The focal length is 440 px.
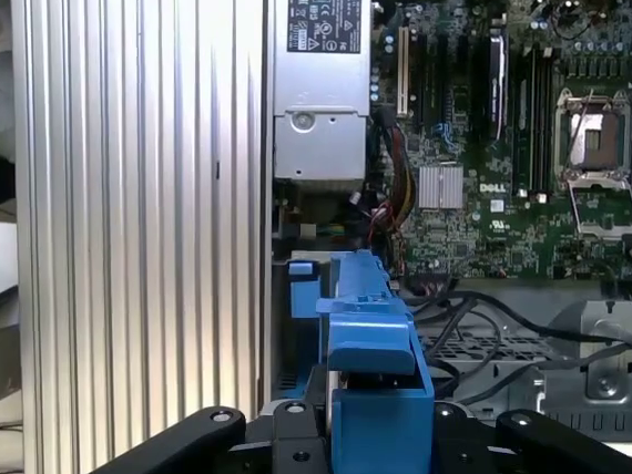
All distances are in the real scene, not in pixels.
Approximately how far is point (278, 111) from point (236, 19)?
0.227 m

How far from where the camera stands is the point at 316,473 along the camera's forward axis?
0.089 metres

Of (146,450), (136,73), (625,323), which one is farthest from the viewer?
(136,73)

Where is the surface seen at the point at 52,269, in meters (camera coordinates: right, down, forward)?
(-0.279, 0.035, 0.466)

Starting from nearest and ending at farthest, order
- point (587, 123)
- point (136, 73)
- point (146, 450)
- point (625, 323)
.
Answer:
point (146, 450)
point (625, 323)
point (587, 123)
point (136, 73)

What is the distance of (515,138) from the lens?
1.422 feet

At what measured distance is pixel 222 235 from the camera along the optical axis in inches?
18.48

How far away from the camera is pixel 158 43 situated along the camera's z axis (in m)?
0.465

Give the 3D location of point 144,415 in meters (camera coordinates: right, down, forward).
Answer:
(-0.184, 0.192, 0.467)

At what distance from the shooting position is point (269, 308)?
0.991 feet

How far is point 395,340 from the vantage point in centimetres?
10.7

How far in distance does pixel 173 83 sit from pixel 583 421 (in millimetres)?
505

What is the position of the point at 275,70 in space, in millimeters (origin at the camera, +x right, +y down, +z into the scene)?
(-27, -113, 300)

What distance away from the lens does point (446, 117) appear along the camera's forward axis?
0.439 metres

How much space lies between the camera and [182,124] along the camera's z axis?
0.465 meters

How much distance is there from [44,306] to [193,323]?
159 mm

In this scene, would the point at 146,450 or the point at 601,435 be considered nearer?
the point at 146,450

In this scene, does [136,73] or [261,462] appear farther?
[136,73]

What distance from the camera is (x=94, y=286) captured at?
0.464 m

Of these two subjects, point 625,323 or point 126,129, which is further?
point 126,129

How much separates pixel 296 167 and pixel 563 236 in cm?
30.6

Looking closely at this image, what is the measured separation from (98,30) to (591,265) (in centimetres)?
56.6

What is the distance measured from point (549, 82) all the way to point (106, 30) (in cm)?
45.5
